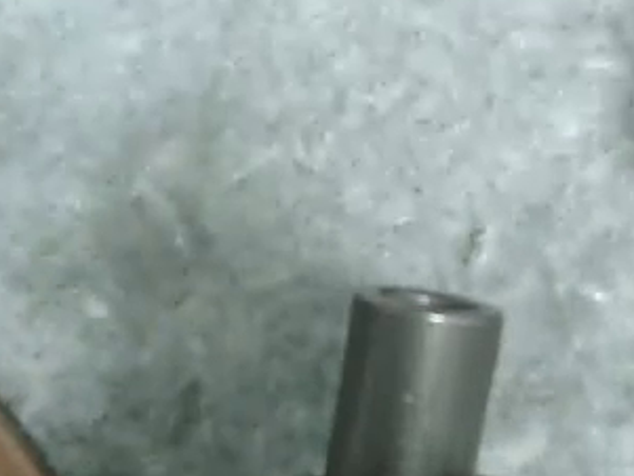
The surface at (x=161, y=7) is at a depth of 23.6 centimetres.
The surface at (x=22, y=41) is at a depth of 24.4 centimetres.
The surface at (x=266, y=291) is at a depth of 19.0 centimetres.
